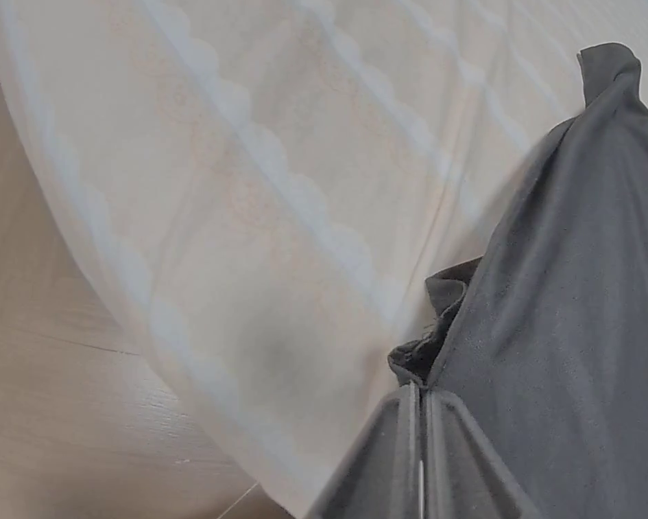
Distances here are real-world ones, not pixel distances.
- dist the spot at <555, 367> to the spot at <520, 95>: 193 mm
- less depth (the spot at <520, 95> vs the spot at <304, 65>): the spot at <304, 65>
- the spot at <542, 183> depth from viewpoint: 190 mm
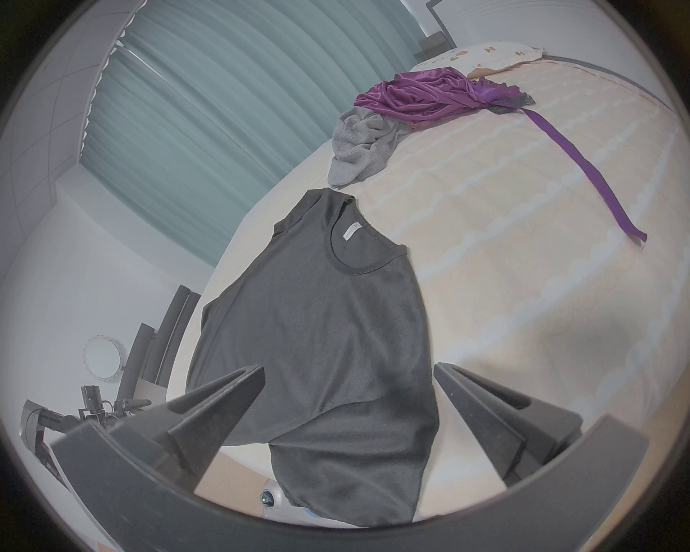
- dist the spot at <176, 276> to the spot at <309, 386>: 2603 mm
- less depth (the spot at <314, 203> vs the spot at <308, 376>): the spot at <308, 376>
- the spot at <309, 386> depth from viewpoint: 166 mm
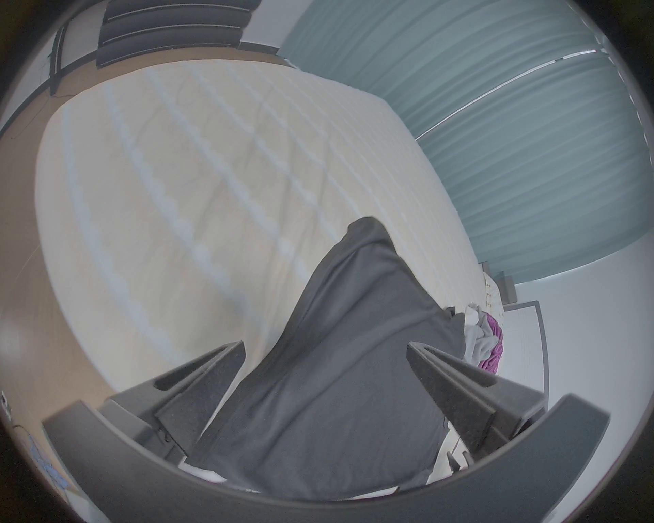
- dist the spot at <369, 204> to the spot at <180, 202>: 303 mm
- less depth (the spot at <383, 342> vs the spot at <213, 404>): the spot at <213, 404>
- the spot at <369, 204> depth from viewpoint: 331 mm
